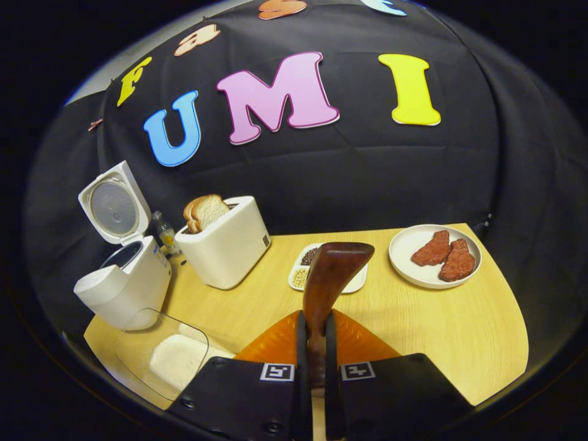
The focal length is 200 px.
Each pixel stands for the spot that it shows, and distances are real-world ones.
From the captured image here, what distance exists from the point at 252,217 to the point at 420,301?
41.7 centimetres

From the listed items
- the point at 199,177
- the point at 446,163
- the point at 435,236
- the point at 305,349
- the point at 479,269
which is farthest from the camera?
the point at 199,177

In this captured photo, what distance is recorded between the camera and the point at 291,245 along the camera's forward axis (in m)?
0.53

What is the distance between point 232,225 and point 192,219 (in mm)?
95

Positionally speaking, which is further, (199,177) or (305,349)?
(199,177)

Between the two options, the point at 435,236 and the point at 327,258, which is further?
the point at 435,236

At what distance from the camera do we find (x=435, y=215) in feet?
1.74

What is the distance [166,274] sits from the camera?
0.45m

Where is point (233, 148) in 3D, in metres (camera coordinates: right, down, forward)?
(-0.210, -0.274, 0.604)

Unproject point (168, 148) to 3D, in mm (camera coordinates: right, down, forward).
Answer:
(-530, -338, 649)

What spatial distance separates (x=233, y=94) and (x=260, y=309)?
700 mm

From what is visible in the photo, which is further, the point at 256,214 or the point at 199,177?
the point at 199,177

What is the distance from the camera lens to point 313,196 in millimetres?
614

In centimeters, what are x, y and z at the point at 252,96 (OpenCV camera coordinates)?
(-14.4, -44.3, 49.8)

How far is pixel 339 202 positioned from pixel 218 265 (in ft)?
1.34

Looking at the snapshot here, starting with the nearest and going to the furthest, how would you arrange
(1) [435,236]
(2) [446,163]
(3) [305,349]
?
(3) [305,349], (1) [435,236], (2) [446,163]

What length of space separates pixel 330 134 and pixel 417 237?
38.9cm

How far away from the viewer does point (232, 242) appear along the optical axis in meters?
0.42

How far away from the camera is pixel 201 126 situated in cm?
58.4

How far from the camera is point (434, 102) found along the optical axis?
1.177ft

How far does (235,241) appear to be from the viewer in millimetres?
426

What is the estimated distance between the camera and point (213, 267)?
1.258ft

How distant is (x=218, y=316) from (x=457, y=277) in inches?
18.27
